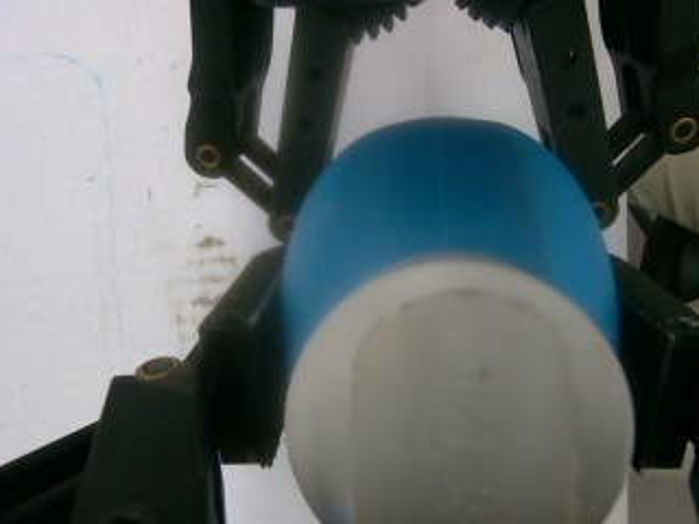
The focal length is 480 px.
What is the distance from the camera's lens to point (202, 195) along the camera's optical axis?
28.7 centimetres

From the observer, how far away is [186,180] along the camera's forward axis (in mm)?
288

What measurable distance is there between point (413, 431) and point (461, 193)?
0.112 ft

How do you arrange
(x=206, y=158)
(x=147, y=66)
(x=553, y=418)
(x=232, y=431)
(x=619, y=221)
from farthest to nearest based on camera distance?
(x=147, y=66) → (x=619, y=221) → (x=206, y=158) → (x=232, y=431) → (x=553, y=418)

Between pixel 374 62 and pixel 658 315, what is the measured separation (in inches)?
9.08

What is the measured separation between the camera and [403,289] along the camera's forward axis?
0.061m

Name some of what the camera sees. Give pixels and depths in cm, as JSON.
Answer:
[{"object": "white cap", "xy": [457, 415], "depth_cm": 5.9}]

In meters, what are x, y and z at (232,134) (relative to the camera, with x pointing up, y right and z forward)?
(0.027, -0.024, 0.102)

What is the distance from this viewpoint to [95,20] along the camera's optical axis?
0.961 ft

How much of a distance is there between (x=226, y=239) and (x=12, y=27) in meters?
0.184

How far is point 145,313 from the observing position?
0.297 metres

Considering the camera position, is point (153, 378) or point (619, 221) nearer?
point (153, 378)

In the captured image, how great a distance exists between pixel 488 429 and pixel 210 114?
3.16 inches

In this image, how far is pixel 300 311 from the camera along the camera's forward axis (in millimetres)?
77

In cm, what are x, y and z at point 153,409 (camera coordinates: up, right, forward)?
(-2.0, -2.6, 6.5)

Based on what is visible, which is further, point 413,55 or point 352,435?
point 413,55

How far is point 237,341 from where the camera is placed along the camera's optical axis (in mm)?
74

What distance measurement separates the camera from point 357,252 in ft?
0.228
